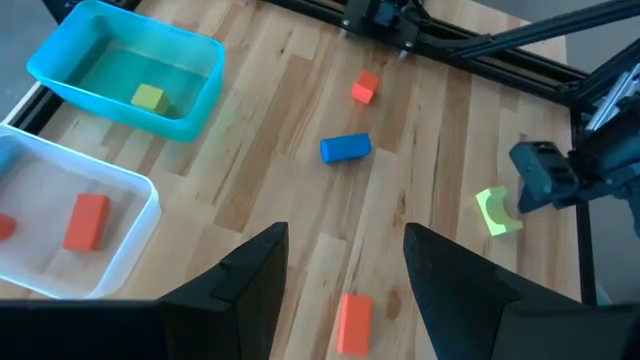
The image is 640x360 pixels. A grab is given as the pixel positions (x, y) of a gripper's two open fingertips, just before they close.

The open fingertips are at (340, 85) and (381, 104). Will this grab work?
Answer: Yes

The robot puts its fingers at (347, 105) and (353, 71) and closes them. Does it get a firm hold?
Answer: No

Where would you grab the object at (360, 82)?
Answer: [[347, 83], [378, 99]]

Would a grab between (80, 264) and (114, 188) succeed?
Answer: No

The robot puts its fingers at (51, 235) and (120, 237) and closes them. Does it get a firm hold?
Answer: Yes

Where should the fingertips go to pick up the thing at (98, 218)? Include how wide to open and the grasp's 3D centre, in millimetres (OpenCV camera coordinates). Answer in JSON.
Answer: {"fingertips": [[66, 221], [114, 225]], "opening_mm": 50, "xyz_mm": [-256, 45, 354]}

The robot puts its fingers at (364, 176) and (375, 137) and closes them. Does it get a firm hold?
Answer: No

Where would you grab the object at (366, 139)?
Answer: [[310, 147], [373, 144]]

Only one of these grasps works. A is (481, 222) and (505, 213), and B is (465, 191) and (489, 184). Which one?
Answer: A

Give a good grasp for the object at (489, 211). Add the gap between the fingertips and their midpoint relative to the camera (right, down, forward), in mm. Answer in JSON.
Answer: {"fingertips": [[468, 197], [509, 201]], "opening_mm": 62, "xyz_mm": [231, 23, 447]}

